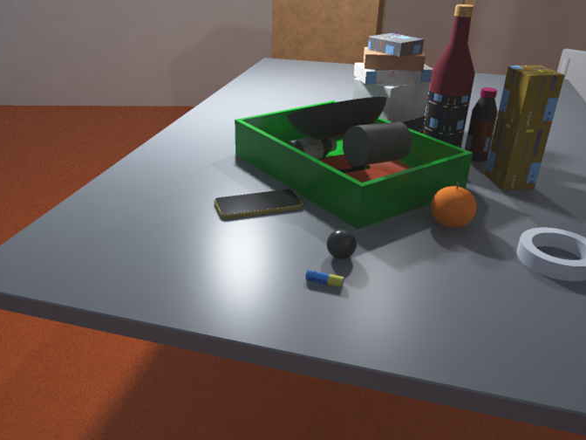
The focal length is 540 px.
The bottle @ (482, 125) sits 1.09 meters from the camera.
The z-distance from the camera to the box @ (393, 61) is 1.17 meters.
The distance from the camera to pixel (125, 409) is 1.57 meters.
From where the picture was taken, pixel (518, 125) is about 0.95 meters away.
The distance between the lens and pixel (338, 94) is 1.55 meters.
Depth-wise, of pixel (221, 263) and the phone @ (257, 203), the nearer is pixel (221, 263).
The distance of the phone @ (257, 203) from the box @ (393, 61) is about 0.49 meters.
